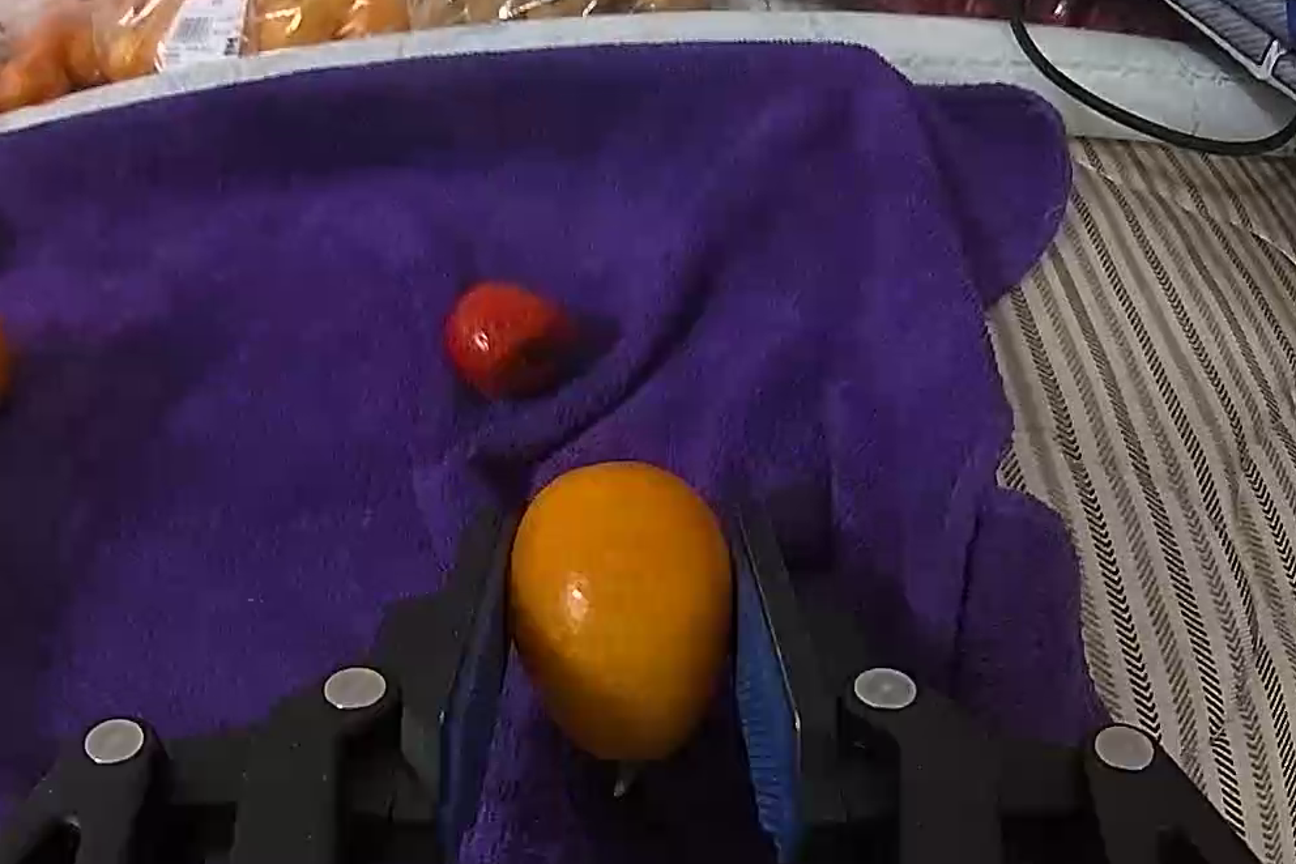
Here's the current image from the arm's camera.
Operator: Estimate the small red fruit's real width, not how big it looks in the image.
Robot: 0.025 m
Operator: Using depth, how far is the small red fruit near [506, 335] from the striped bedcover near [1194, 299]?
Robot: 0.174 m
